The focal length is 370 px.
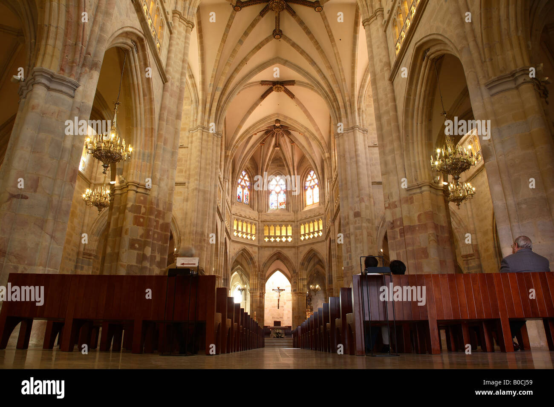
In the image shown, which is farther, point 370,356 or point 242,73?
point 242,73

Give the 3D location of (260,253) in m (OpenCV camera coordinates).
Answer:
(-1.38, 4.06, 30.20)

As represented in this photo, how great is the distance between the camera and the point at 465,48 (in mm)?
7359

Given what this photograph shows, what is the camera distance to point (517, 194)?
6086mm

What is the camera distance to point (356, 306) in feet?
16.6

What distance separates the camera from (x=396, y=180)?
10.4 meters

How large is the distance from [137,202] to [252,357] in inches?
252

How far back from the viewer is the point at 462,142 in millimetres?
15633

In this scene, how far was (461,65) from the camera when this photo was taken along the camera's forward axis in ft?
35.2

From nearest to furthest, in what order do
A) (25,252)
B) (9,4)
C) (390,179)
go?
1. (25,252)
2. (9,4)
3. (390,179)

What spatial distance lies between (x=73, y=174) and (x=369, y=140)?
15.4m

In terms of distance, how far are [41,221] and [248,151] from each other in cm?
2408

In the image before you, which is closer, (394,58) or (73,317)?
(73,317)

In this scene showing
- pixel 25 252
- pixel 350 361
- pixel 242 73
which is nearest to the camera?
pixel 350 361

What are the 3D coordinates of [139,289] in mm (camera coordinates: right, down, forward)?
(-1935, 1219, 5215)

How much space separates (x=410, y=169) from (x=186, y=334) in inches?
304

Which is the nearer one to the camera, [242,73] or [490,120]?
[490,120]

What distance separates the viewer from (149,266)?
9.37 metres

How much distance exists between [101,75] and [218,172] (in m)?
8.88

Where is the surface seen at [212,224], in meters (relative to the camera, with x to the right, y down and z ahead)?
(-3.18, 1.03, 18.09)

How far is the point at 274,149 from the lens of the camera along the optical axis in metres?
31.8

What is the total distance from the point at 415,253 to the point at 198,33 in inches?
575

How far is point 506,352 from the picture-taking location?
4.47 meters
